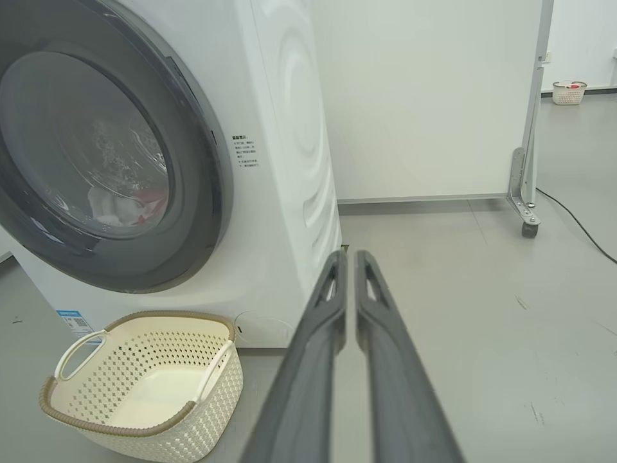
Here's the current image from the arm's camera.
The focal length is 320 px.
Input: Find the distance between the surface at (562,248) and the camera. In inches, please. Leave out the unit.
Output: 34.0
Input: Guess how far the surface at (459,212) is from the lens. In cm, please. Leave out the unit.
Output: 113.9
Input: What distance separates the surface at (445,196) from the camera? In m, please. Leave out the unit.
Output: 1.090
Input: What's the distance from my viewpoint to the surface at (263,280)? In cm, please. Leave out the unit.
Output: 58.8
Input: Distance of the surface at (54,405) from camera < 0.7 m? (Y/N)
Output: Y
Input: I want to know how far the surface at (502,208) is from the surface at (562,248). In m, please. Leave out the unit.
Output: 0.291
